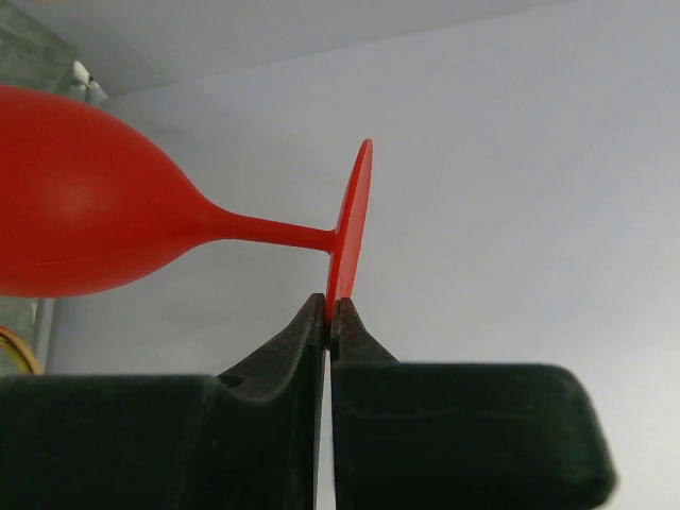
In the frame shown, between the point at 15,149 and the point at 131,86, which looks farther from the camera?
the point at 131,86

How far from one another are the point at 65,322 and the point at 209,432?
0.49 meters

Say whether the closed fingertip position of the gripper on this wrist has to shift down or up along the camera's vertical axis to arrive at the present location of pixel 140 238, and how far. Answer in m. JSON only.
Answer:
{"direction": "up", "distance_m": 0.021}

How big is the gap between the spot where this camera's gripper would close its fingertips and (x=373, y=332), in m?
0.19

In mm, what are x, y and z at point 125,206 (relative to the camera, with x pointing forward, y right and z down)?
(129, -69, -14)

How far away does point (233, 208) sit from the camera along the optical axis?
396mm

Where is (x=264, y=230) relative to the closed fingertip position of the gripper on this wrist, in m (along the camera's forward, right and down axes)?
(-0.009, -0.025, -0.024)

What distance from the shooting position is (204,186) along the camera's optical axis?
1.351ft

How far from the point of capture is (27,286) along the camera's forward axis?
134mm

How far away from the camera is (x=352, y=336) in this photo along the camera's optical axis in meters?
0.10

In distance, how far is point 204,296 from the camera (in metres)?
0.39

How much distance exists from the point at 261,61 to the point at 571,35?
0.906 ft

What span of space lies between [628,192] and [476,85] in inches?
5.60

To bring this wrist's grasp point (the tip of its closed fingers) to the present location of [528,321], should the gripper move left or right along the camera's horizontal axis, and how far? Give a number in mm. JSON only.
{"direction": "right", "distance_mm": 133}

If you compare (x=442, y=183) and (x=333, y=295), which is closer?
(x=333, y=295)

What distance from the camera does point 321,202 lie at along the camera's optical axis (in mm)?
368

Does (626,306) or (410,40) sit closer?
(626,306)

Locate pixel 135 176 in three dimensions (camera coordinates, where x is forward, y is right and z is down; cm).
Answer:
(13.2, -6.8, -2.4)

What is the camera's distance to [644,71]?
0.30 meters

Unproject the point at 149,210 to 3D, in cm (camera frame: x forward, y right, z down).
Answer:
(13.2, -6.3, -1.3)

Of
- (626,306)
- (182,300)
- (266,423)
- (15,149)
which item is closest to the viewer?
(266,423)

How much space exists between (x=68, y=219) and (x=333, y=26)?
1.041ft

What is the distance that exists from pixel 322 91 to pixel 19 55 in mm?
281

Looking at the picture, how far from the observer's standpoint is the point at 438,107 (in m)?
0.35

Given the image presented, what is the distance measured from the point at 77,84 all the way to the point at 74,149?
1.340ft

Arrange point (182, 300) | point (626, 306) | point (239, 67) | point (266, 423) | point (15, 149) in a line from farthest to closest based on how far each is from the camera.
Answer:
point (239, 67), point (182, 300), point (626, 306), point (15, 149), point (266, 423)

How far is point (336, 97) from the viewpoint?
38.3 cm
